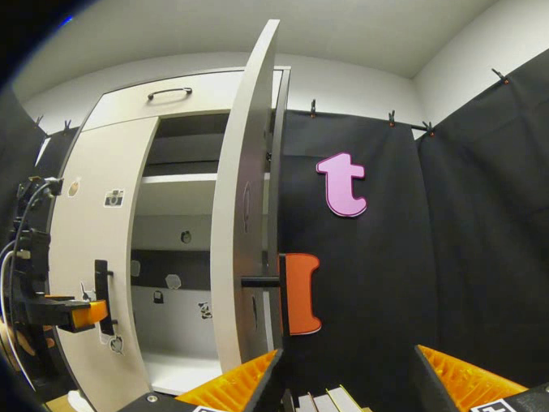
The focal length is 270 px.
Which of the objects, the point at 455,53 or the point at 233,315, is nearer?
the point at 233,315

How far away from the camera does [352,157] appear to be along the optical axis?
3.128 ft

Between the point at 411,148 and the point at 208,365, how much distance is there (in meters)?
1.149

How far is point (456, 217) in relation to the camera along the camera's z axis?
0.721m

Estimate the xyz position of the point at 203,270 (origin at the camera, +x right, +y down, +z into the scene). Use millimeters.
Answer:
(-204, 193, 684)

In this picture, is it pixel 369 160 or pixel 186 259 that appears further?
pixel 369 160

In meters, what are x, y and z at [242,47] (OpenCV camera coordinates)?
(-0.389, -1.511, 1.806)

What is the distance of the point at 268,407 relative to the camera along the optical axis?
8.9cm

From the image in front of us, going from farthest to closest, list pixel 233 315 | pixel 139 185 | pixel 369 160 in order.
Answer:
1. pixel 369 160
2. pixel 139 185
3. pixel 233 315

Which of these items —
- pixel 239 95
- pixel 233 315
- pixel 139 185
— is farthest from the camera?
pixel 139 185

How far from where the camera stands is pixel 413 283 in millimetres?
753

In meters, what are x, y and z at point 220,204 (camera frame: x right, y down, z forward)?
(-0.038, -0.002, 0.182)

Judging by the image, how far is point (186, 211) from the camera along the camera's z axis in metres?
0.690

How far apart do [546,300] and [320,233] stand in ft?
2.391

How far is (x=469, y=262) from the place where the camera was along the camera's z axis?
622 millimetres

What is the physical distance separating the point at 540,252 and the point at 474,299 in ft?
0.937

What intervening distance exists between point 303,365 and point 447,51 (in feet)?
7.203

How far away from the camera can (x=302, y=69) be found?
1.755 m

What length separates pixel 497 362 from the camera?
383 mm

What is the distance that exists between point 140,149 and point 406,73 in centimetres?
212.1

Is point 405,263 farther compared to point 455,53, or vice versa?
point 455,53

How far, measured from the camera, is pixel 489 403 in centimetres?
3.8

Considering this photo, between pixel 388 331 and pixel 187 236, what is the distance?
2.357 ft
